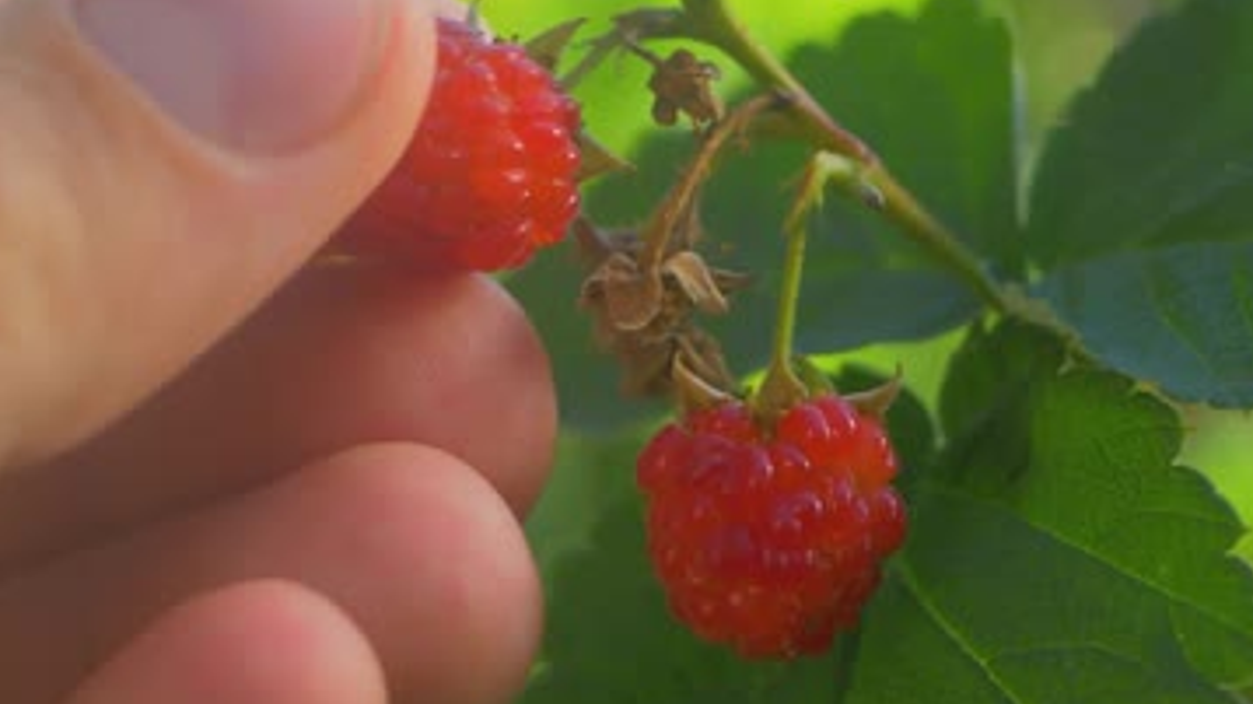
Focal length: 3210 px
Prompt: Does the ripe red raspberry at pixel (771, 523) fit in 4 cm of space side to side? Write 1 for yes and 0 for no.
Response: 1

